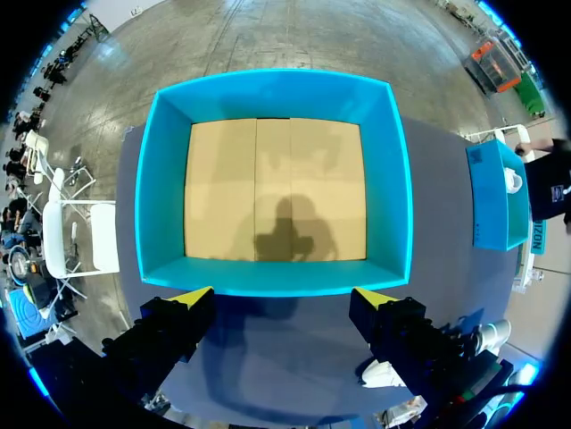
camera depth of the spot at (x=167, y=85) = 104.4 cm
the spot at (x=246, y=369) depth (from camera) = 34.4 cm
3D distance between the spot at (x=246, y=369) and the spot at (x=204, y=242) = 32.5 cm
the spot at (x=305, y=196) camera distance = 33.9 cm
depth at the spot at (x=204, y=242) = 33.9 cm
